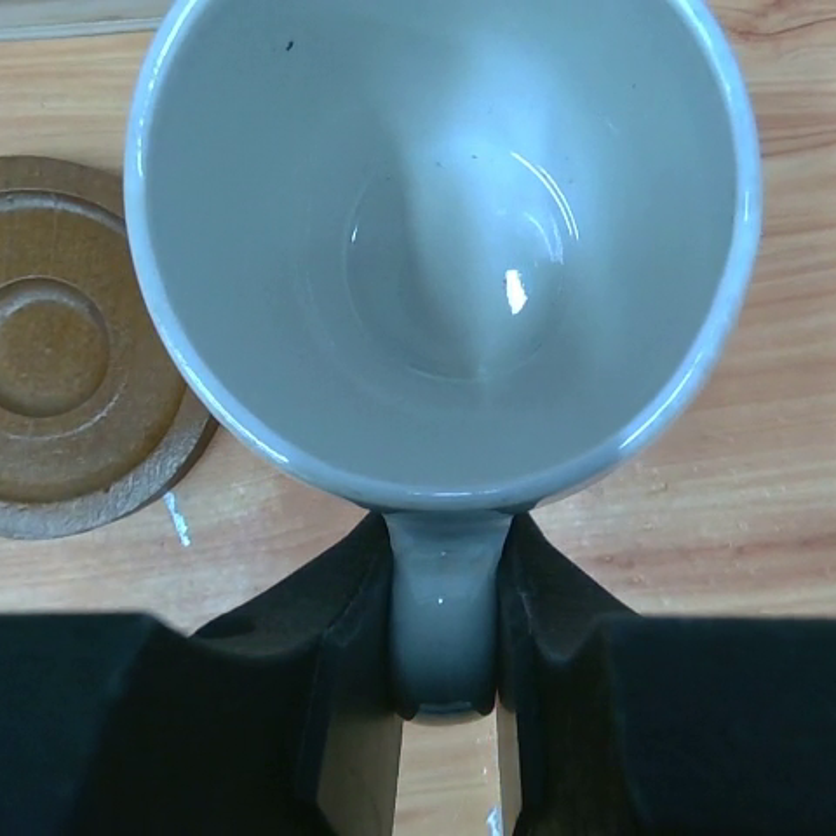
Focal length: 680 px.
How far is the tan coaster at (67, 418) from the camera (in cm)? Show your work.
True span: about 10.6 cm
Edges: (72, 164), (72, 532)
Apparent span = 532 - 164 = 368 px
Distance = focal length * true span / apparent span = 680 * 10.6 / 368 = 19.6 cm
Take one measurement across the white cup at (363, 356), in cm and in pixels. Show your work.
True span: about 7.3 cm
Edges: (173, 356), (716, 356)
Apparent span = 716 - 173 = 543 px
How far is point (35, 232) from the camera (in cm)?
19.3
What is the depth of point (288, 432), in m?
0.10
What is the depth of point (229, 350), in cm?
9.9
